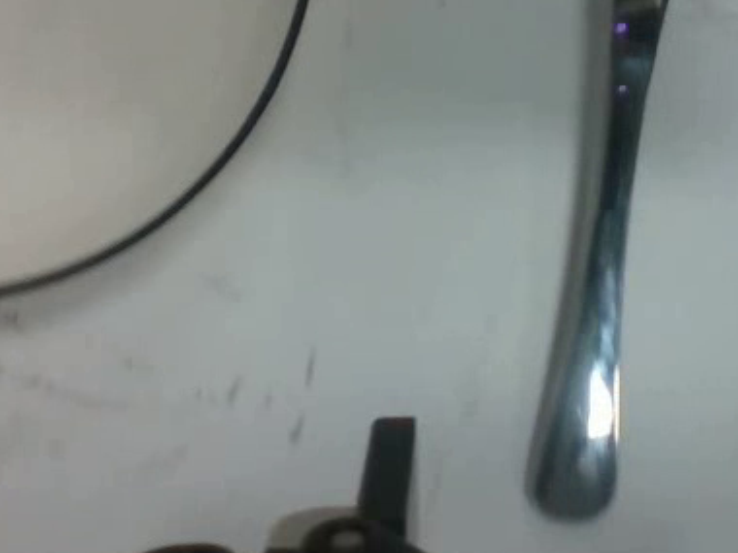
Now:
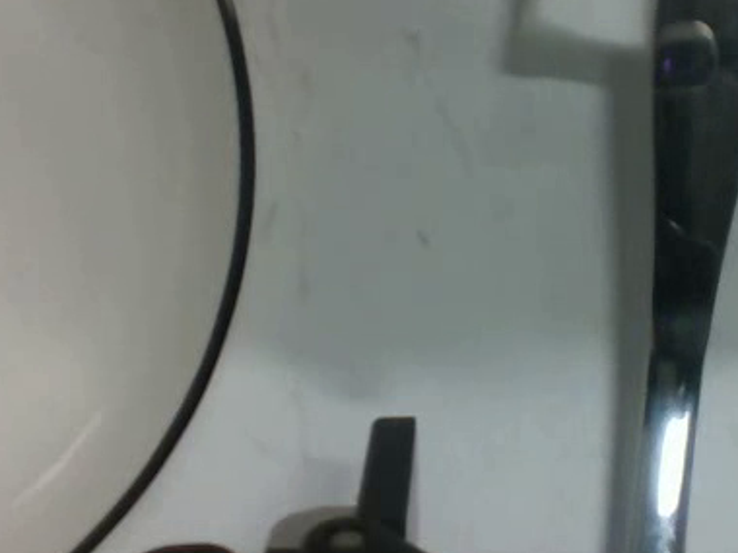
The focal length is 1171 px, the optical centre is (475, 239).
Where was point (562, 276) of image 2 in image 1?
[545, 33]
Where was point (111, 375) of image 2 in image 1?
[203, 92]
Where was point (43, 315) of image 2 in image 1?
[153, 44]
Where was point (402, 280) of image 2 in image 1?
[424, 32]
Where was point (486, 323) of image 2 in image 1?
[486, 67]
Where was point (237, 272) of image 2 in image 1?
[300, 16]
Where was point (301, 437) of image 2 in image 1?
[343, 150]
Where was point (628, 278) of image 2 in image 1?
[595, 37]
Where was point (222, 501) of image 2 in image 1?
[282, 196]
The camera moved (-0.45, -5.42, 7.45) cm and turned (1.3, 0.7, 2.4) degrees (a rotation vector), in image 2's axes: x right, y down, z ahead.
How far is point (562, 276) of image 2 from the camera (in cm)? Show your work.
Match in image 1: (545, 33)
Lens distortion: small
Without the rotation = (545, 33) rotated by (-1.3, -0.7, -2.4) degrees = (522, 58)
Parallax in y = 58 - 276 = -218 px
Pixels from centre = 58 - 239 = -181 px
Depth = (focal length × move down - pixels from centre × move ahead) / parallax = (1171 × (-5.42) - (-181) × 7.45) / (-218) = (-6346.82 - (-1348.45)) / (-218) = -4998.37 / (-218) = 22.9 cm
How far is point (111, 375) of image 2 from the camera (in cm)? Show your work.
Match in image 1: (203, 92)
Lens distortion: small
Without the rotation = (203, 92) rotated by (-1.3, -0.7, -2.4) degrees = (183, 130)
Parallax in y = 130 - 375 = -245 px
Pixels from centre = 130 - 239 = -109 px
Depth = (focal length × move down - pixels from centre × move ahead) / parallax = (1171 × (-5.42) - (-109) × 7.45) / (-245) = (-6346.82 - (-812.05)) / (-245) = -5534.77 / (-245) = 22.6 cm
